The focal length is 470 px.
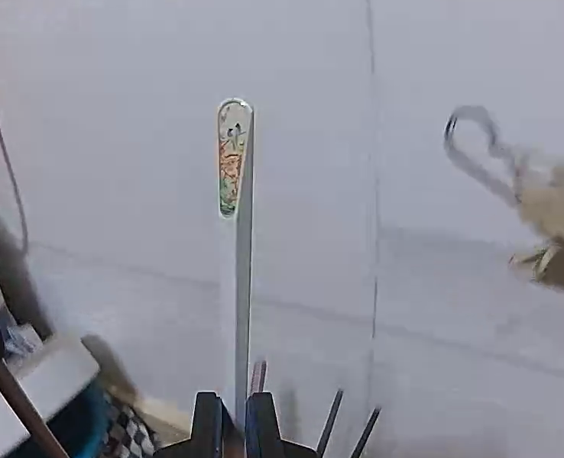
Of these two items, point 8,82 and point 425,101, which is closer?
point 425,101

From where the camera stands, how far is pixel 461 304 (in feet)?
0.772

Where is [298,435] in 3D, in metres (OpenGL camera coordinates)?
(0.016, -0.161, -0.346)

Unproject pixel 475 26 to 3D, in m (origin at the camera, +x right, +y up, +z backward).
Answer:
(0.084, 0.088, -0.177)

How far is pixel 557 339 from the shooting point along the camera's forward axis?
21.3 cm

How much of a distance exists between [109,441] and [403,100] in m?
0.410

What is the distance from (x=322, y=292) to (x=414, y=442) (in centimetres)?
12.6

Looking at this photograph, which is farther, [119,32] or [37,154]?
[37,154]

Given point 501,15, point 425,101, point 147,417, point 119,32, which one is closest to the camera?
point 501,15

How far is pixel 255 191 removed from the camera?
0.269m

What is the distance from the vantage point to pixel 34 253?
0.424m

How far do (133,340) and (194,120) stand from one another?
0.740 ft

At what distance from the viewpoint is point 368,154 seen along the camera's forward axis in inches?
8.96

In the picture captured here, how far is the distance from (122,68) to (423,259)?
0.690ft

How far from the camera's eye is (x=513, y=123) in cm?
18.7

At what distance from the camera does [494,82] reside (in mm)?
184

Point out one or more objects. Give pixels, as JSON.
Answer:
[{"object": "white decorated spoon handle", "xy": [236, 185]}]

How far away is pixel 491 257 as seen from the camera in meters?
0.217
